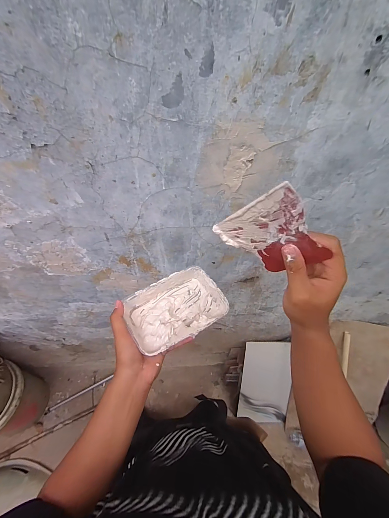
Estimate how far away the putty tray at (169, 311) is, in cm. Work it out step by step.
Edge pixels: (129, 332), (219, 288)
Actual size ≈ 18.1 cm
Size in the image = √((219 - 129)² + (332 - 288)²) = 100 px
Focal length ≈ 240 px
Distance = focal length × actual size / size in the image = 240 × 18.1 / 100 = 43.4 cm
